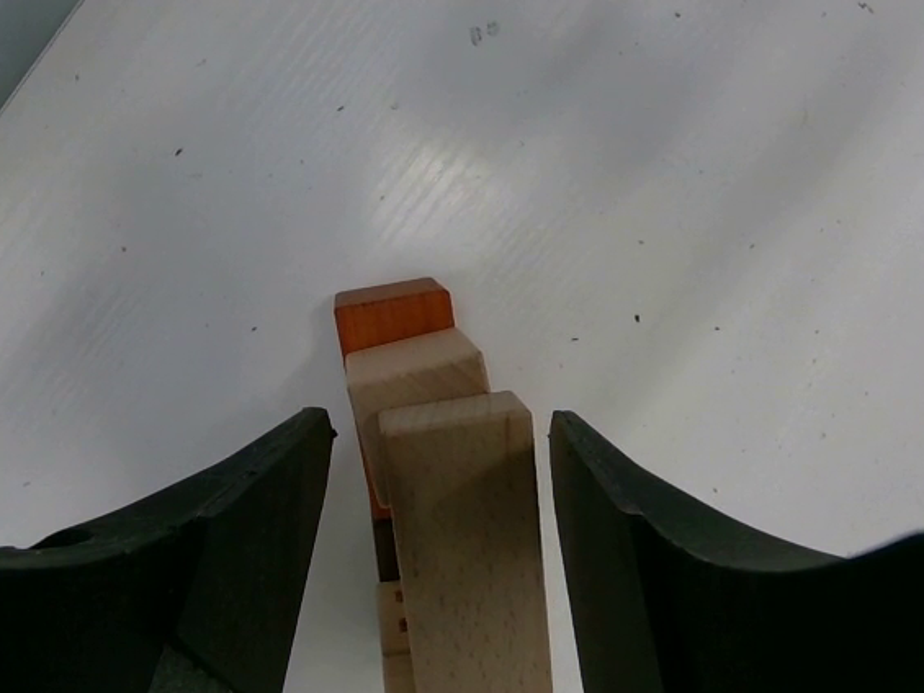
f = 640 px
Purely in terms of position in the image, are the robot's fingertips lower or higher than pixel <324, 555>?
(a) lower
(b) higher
(b) higher
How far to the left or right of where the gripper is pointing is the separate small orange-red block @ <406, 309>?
0.009 meters to the left
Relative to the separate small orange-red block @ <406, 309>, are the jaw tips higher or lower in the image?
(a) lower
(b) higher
(a) lower
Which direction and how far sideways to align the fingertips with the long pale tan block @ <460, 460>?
0.006 meters to the right
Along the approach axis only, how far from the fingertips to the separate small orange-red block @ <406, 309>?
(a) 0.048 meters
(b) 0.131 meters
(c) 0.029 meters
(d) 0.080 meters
(c) 0.029 meters
